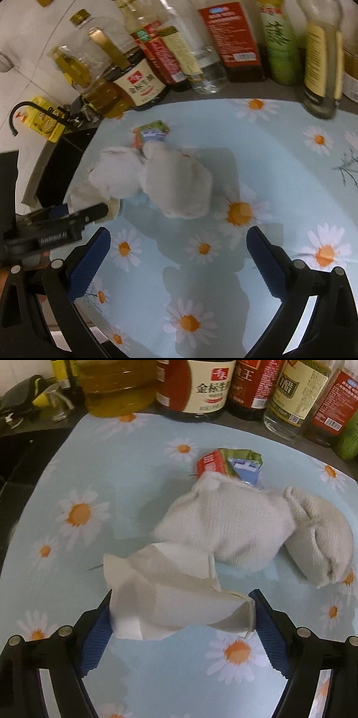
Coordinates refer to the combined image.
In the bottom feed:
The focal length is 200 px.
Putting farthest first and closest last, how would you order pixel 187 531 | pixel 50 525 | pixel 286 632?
pixel 50 525 > pixel 187 531 > pixel 286 632

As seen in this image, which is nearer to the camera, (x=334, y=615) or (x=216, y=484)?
(x=216, y=484)

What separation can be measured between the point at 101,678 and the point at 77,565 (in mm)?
105

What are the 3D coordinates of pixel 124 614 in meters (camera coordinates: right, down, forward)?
(-0.027, 0.037, 0.089)

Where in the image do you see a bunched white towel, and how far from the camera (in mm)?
[249,526], 116 mm

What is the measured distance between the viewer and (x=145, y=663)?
137 mm

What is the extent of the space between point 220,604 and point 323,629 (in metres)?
0.153

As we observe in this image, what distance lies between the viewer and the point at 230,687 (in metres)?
0.130

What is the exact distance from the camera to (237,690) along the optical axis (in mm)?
129

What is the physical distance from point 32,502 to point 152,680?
0.226m

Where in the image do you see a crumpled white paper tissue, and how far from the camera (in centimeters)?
(166, 596), 8.8 centimeters

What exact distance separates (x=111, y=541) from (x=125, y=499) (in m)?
0.045

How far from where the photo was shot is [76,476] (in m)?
0.195

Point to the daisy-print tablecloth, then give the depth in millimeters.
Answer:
(122, 463), 201 millimeters

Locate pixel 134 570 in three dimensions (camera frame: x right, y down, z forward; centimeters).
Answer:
(-2.2, 1.6, 9.7)

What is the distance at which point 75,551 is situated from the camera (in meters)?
0.166

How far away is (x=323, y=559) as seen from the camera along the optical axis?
12.7cm

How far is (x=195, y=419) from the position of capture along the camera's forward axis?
223 mm

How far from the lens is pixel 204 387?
174mm

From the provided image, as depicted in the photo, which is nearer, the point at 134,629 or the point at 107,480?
the point at 134,629
